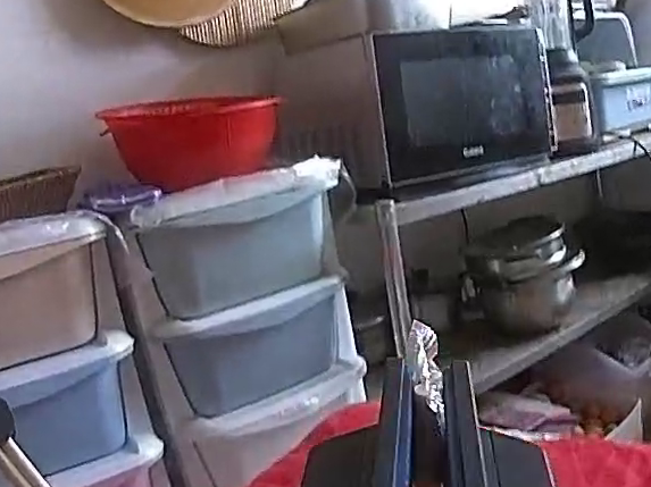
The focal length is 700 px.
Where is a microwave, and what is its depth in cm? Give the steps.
Pixel: (441, 101)
Edge pixels: (407, 32), (419, 184)
Span in the image = √((419 − 407)² + (184 − 32)²) = 152 px
True span ≈ 25.9 cm
Depth = focal length × true span / span in the image = 700 × 25.9 / 152 = 119.3 cm
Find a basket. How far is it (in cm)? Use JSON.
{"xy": [31, 194], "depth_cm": 82.5}
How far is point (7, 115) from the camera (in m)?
1.020
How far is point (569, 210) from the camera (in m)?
2.103
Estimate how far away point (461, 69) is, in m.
1.220
